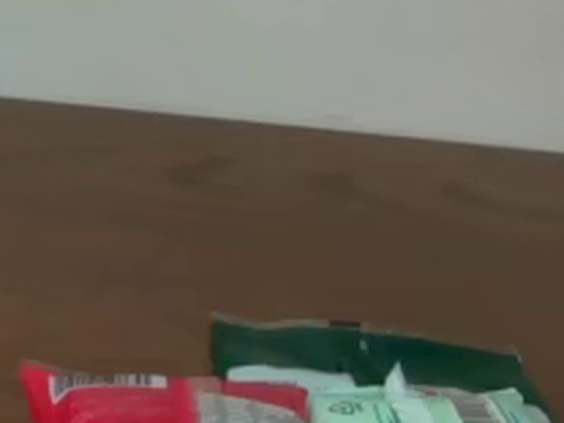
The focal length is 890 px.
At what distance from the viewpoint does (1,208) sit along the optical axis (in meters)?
0.47

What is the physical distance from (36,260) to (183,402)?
0.529 feet

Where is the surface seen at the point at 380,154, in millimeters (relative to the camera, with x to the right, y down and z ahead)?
(60, -37, 611)

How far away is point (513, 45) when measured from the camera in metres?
0.62

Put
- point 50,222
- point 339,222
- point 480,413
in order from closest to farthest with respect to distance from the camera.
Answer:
point 480,413 < point 50,222 < point 339,222

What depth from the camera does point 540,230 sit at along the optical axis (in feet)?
1.81

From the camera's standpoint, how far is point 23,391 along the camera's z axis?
0.35 meters

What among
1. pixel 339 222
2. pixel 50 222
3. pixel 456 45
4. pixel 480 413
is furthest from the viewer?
pixel 456 45

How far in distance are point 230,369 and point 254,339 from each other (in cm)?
2.6

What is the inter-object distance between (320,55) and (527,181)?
15.1cm

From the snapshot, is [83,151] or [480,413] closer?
[480,413]

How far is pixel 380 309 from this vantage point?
45.0 centimetres

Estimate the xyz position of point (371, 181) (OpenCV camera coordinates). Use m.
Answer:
(0.052, -0.018, 0.572)

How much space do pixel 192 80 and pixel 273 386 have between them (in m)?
0.32

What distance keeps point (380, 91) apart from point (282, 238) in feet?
0.57

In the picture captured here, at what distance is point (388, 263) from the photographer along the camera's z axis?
489 mm

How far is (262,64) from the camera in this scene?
608mm

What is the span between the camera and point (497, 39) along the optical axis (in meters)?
0.62

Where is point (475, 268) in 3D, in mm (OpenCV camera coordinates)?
(97, 30, 499)

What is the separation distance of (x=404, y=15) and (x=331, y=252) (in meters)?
0.19

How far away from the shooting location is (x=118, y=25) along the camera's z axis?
0.58 m

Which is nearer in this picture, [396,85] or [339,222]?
[339,222]
